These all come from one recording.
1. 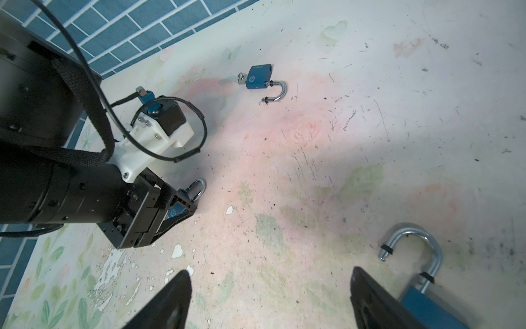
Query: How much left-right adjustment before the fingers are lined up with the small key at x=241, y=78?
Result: left by 0.041 m
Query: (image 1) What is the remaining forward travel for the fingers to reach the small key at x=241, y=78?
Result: approximately 0.294 m
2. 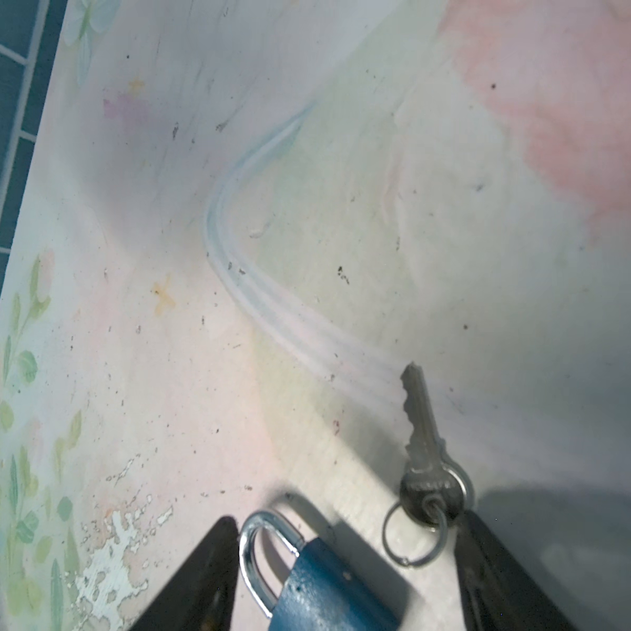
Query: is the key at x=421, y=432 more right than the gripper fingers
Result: yes
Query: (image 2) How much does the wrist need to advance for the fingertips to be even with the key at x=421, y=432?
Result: approximately 0.020 m
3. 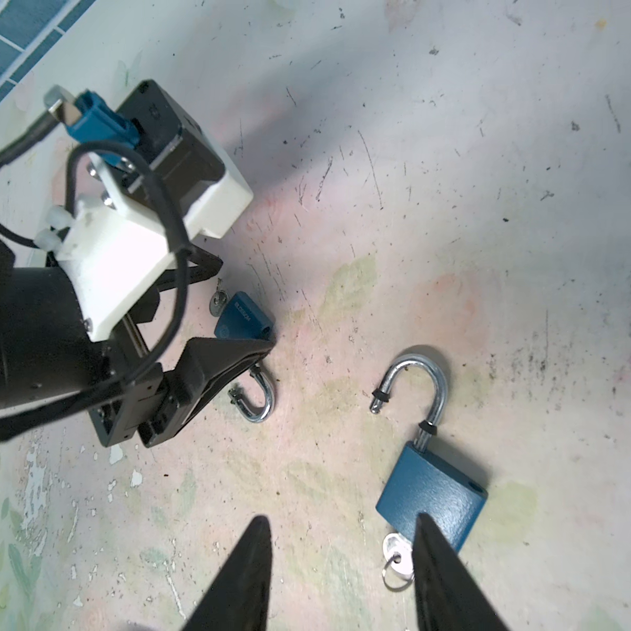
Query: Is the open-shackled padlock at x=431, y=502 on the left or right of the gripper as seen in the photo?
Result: right
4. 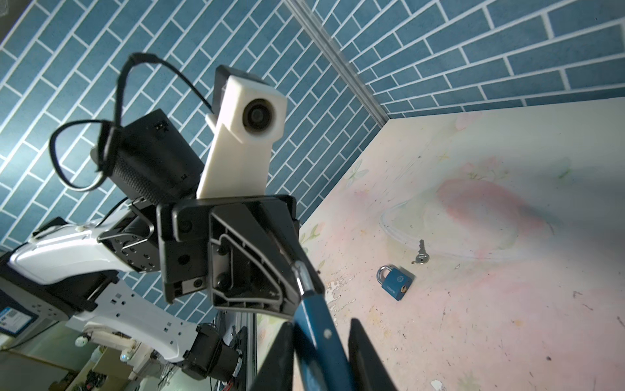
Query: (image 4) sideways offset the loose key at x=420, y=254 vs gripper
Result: right by 0.169 m
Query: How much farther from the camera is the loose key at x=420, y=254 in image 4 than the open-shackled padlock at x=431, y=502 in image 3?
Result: 0.178 m
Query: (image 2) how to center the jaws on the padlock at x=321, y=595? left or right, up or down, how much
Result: left by 0.005 m, down by 0.028 m
